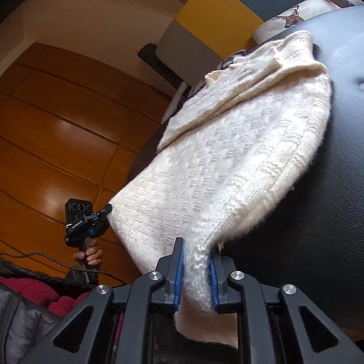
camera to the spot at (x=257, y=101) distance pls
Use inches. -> Approximately 8.7 in
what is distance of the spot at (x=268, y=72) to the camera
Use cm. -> Approximately 19.8 cm
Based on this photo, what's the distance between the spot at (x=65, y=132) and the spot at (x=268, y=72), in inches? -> Approximately 58.3 in
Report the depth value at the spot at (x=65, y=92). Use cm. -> Approximately 117.1 cm
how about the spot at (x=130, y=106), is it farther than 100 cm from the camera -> Yes
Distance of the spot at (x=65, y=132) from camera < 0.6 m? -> No
